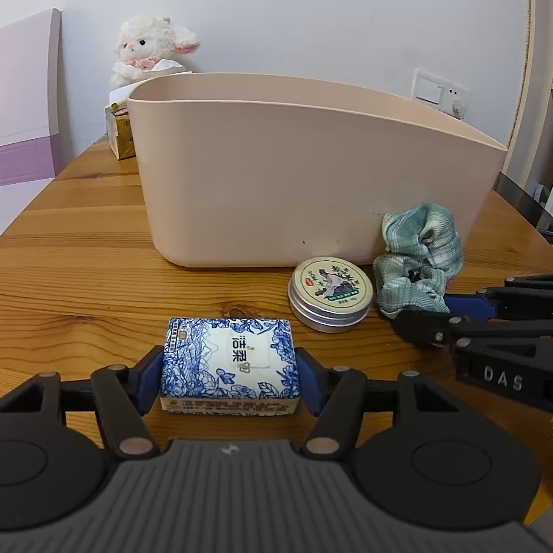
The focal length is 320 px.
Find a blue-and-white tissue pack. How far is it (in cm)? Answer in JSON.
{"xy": [229, 365], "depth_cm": 13.5}
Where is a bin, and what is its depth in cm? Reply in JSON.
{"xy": [294, 169], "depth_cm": 16.3}
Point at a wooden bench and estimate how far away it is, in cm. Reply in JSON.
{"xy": [59, 277], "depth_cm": 22.0}
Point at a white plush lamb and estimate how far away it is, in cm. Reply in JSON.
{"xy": [149, 46], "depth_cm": 43.2}
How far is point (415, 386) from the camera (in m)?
0.083
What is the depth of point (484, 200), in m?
0.190
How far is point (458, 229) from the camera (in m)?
0.206
